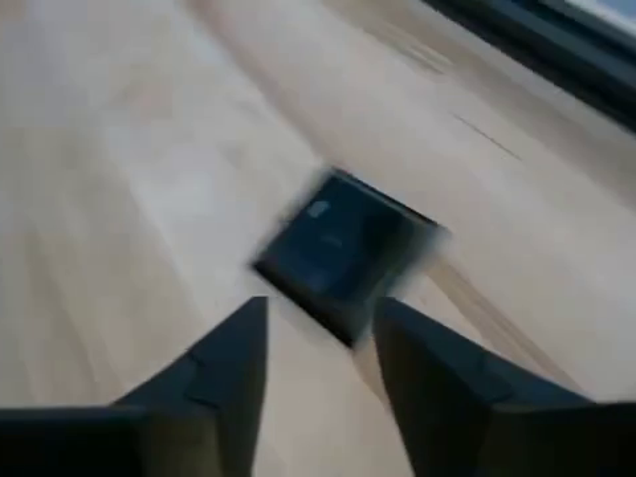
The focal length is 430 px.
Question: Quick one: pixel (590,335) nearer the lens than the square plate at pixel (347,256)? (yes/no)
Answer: yes

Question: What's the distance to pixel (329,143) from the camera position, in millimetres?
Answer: I'd say 214 millimetres.

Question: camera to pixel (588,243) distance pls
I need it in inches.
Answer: About 6.5 inches from the camera.

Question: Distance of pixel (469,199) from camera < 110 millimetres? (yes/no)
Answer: no

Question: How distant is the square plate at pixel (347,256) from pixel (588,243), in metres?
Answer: Roughly 0.090 metres.

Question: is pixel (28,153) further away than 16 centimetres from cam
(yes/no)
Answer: yes

